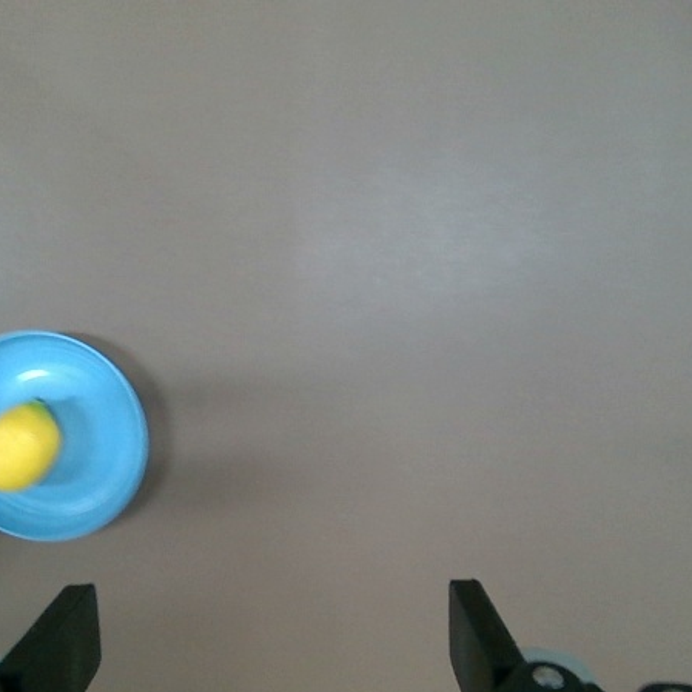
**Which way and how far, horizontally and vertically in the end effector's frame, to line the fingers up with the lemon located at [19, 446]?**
0.240 metres left, then 0.044 metres down

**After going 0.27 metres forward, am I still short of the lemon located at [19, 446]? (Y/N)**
Y

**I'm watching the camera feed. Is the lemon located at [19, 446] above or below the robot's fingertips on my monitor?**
above

